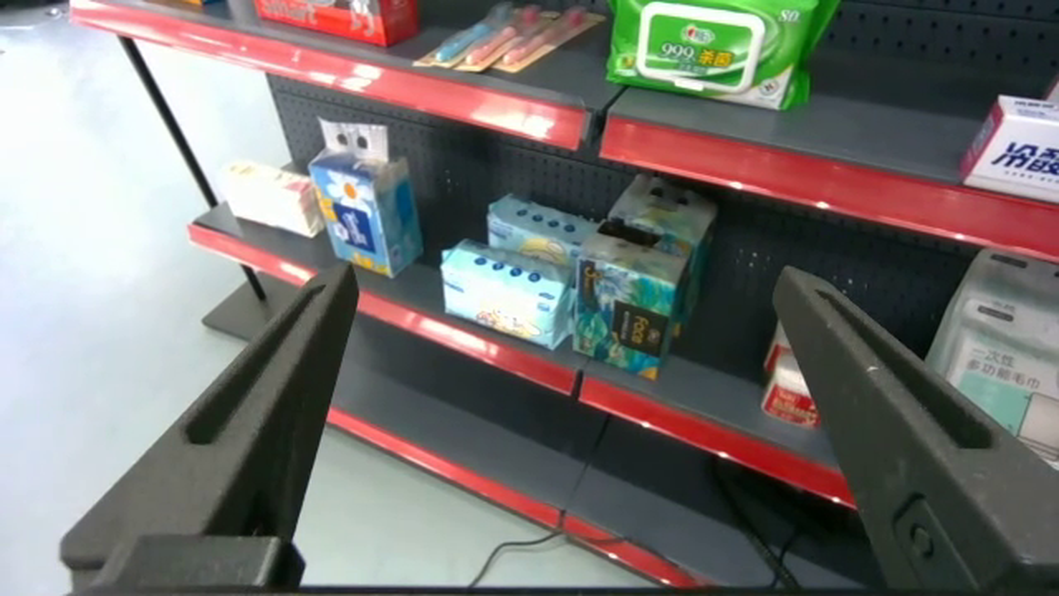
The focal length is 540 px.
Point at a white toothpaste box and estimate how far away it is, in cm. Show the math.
Position in the image: (1010, 164)
Endpoints: (1008, 192), (1025, 99)
Span in pixels = √((1025 − 1008)² + (192 − 99)²) = 95 px
True span ≈ 7.0 cm
Distance from the camera = focal length × true span ÷ span in pixels = 540 × 7.0 ÷ 95 = 39.8 cm
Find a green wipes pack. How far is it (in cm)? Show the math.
Position in the image: (707, 48)
Endpoints: (611, 54), (808, 54)
Span in pixels = 808 − 611 = 197 px
True span ≈ 18.6 cm
Distance from the camera = focal length × true span ÷ span in pixels = 540 × 18.6 ÷ 197 = 51.0 cm
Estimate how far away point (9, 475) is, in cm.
121.8
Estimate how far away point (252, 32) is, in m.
0.674
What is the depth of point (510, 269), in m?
0.813
